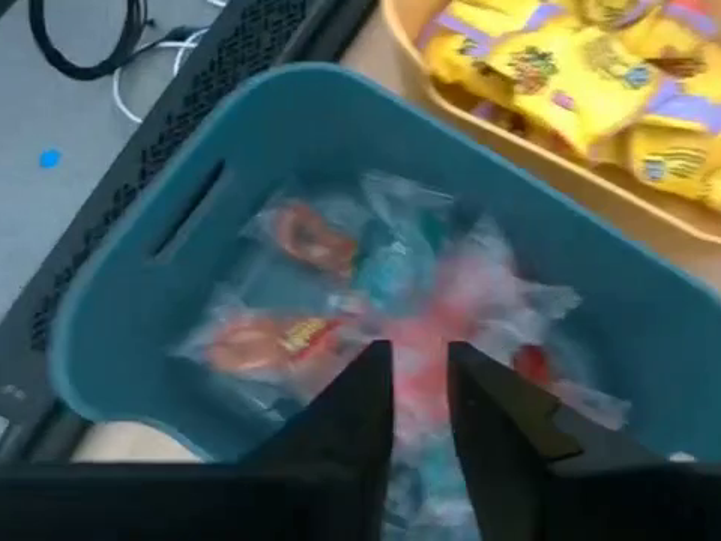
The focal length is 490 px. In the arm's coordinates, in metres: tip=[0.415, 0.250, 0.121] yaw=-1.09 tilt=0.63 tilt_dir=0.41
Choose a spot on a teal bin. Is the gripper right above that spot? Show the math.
Teal bin: at (313, 126)
Spot straight below the gripper: (405, 381)
Error right in the image ~ -0.036 m
Error up in the image ~ 0.098 m
Image right, in the arm's axes = (cos(yaw), sin(yaw)) = (cos(-1.09), sin(-1.09)) = (0.462, -0.887)
Image up, in the arm's axes = (-sin(yaw), cos(yaw)) = (0.887, 0.462)
Move = error right * image right + error up * image up = -0.036 * (0.462, -0.887) + 0.098 * (0.887, 0.462) = (0.070, 0.077) m
New position = tip + move = (0.415, 0.250) + (0.070, 0.077) = (0.485, 0.327) m
Length of the move = sqrt(0.070**2 + 0.077**2) = 0.104 m
Lined up (within 0.02 m)? 0.104 >= 0.02, so no
